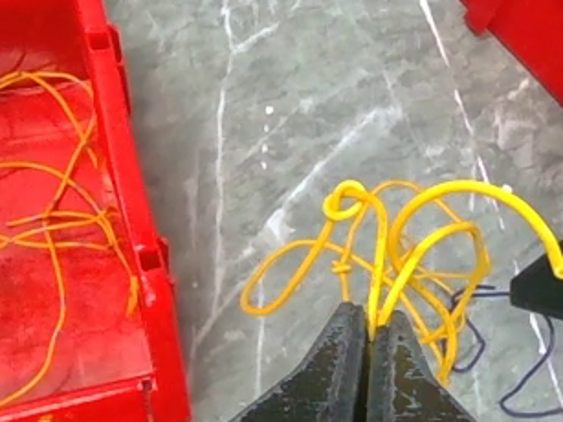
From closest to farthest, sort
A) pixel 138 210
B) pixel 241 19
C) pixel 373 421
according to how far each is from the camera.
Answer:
pixel 373 421 < pixel 138 210 < pixel 241 19

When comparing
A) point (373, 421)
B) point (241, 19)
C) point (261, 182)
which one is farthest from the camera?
point (241, 19)

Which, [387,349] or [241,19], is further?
[241,19]

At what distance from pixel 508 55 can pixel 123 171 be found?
0.770 ft

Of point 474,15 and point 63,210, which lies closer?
point 63,210

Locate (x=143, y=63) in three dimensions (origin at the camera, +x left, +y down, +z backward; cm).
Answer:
(6.5, -7.2, -40.2)

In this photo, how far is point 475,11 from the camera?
0.42 meters

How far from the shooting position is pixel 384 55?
1.376 ft

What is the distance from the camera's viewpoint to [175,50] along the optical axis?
406mm

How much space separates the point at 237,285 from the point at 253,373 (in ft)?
0.14

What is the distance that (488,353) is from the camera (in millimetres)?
375

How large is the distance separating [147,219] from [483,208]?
0.18m

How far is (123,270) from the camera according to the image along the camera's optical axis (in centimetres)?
36.1

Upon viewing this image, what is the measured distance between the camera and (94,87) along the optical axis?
31.3 centimetres

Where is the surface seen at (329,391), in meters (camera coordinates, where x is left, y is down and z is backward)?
(-0.006, 0.023, -0.099)

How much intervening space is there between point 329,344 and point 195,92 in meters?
0.29

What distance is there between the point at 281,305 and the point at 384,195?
7.6 centimetres

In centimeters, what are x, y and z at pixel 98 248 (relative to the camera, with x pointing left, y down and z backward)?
(7.8, 1.7, -36.3)

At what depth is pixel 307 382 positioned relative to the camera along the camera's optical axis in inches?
4.11

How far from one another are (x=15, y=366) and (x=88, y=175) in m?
0.09

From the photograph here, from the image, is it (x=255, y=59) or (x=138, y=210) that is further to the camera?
(x=255, y=59)

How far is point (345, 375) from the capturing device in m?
0.10

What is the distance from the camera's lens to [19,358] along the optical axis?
346 millimetres
